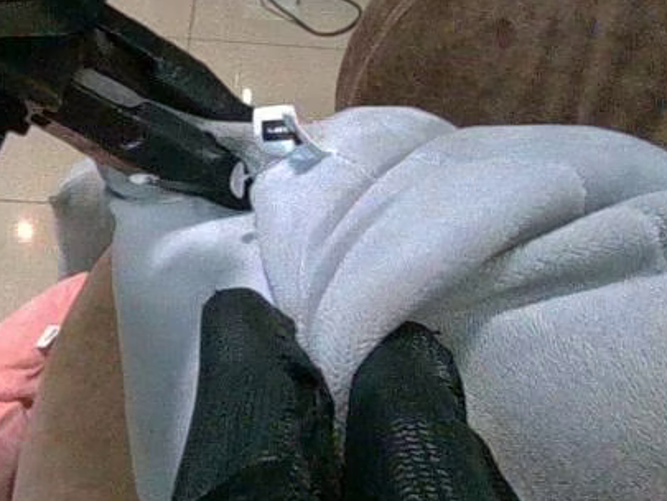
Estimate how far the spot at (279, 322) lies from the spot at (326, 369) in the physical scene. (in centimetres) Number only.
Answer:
0.9
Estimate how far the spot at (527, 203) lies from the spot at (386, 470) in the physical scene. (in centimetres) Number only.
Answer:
4.9
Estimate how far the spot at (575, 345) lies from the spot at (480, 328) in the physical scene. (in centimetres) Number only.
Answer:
1.2
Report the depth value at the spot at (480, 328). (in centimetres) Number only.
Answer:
9.5
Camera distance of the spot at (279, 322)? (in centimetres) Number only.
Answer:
8.3
